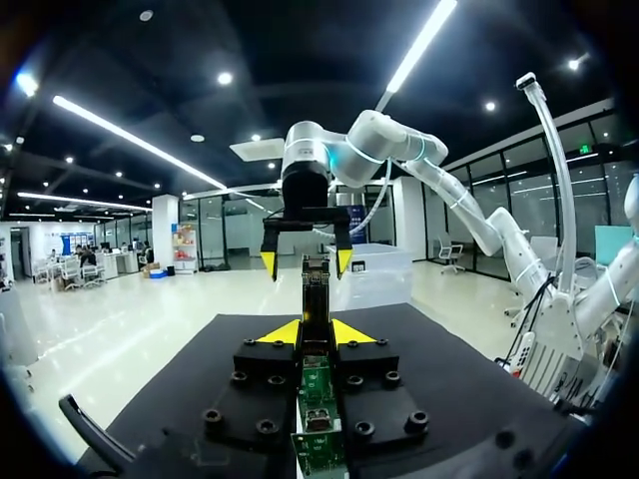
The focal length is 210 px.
(1) With pixel <463, 104> as zero, what's the depth of pixel <217, 131> (m)? Round it.
Solution: 0.8
(2) Is pixel <438, 186> located more distant from the camera compared to the module at pixel <317, 284>? Yes or no?
Solution: yes
(3) What's the spatial distance between pixel <292, 66> and the module at pixel <317, 284> (m)? Round it.
Solution: 2.5
(4) Find the depth of pixel <188, 133>. In m, please. Round it.
Solution: 2.6
(5) What's the camera's distance to pixel <196, 281> (m)? Round it.
Solution: 4.2
(6) nearer the camera? pixel <292, 66> or pixel <454, 147>
Solution: pixel <292, 66>
(7) Give the 3D distance separating pixel <188, 133> and pixel <454, 147>. In m, please. Round it.
Solution: 5.0
(8) From pixel <196, 281>, how far is pixel <463, 104> (m)? Round it.
Solution: 6.1
